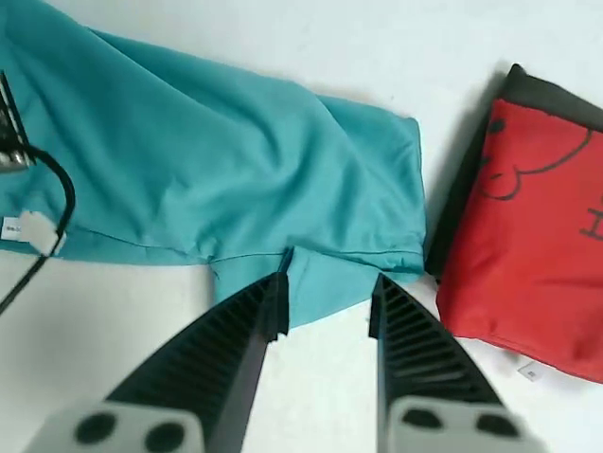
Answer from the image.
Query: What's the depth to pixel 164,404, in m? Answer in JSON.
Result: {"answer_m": 0.082}
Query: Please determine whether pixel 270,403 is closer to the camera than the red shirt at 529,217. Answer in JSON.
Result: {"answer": false}
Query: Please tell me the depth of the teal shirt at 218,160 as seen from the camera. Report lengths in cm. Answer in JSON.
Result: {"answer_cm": 24.9}
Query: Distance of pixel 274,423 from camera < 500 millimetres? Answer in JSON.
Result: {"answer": true}
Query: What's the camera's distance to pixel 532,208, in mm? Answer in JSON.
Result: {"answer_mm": 242}
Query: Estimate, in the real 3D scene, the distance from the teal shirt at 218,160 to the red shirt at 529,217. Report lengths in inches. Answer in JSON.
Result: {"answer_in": 7.2}
